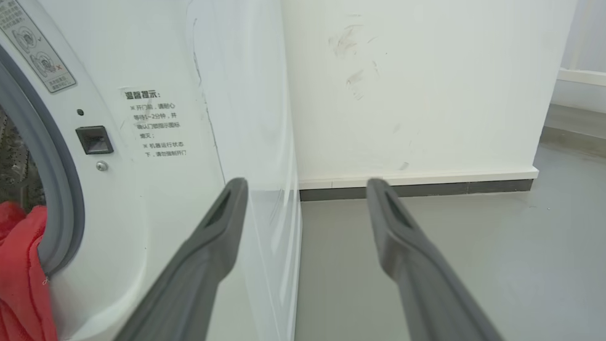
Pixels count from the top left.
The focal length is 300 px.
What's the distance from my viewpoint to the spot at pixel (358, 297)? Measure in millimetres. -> 649
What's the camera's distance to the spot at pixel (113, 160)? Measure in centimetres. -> 23.9
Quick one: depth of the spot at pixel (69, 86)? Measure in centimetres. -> 21.0
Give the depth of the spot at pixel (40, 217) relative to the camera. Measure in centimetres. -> 32.2
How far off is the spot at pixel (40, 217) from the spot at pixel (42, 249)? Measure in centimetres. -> 4.8
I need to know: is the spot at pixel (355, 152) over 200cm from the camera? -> nope
